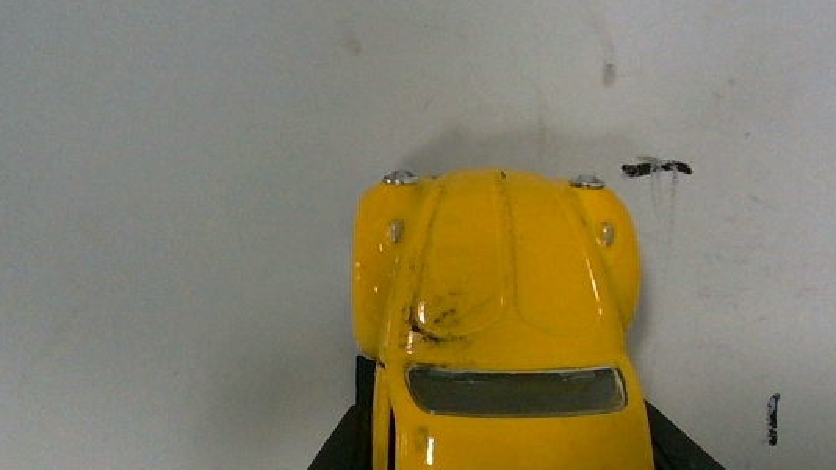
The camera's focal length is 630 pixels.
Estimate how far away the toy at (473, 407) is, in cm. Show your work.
True size ≈ 3.6 cm
Edge pixels: (373, 409), (644, 406)
Size in pixels = √((644 − 373)² + (409 − 406)²) = 271 px
Depth = focal length × true size ÷ size in pixels = 630 × 3.6 ÷ 271 = 8.4 cm
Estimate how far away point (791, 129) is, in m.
0.133
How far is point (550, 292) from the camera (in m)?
0.089
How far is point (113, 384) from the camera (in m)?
0.112
